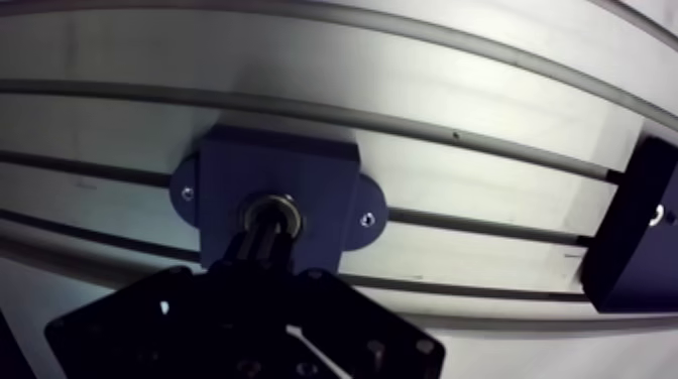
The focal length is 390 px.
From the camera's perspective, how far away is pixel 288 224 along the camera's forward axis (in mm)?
181

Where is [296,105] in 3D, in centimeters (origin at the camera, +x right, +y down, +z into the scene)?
(-2.0, -4.8, 19.0)

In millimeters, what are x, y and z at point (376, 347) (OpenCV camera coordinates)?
(11, 39, 98)

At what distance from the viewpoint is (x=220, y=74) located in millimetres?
177

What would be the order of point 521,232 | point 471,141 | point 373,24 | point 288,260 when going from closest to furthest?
point 288,260
point 373,24
point 471,141
point 521,232

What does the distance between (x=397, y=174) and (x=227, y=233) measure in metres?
0.09

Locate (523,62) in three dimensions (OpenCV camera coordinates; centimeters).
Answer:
(10.0, -7.3, 18.0)

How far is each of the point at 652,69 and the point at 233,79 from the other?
0.25m

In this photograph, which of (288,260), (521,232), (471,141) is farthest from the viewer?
(521,232)

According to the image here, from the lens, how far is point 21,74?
0.17m

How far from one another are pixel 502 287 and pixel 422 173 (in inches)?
4.24

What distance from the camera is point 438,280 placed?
0.24m

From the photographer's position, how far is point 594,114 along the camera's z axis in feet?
0.60

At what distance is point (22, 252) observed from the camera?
22.4cm

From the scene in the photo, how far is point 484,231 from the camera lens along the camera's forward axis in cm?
22.3

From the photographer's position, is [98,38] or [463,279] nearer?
[98,38]

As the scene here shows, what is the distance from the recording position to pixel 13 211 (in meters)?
0.21

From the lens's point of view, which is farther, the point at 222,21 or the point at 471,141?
the point at 471,141

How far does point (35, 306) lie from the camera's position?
24.0 centimetres

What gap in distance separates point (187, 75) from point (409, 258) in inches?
6.39

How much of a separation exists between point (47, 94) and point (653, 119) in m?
0.38

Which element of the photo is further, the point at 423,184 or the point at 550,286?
the point at 550,286

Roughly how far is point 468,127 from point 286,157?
0.310ft
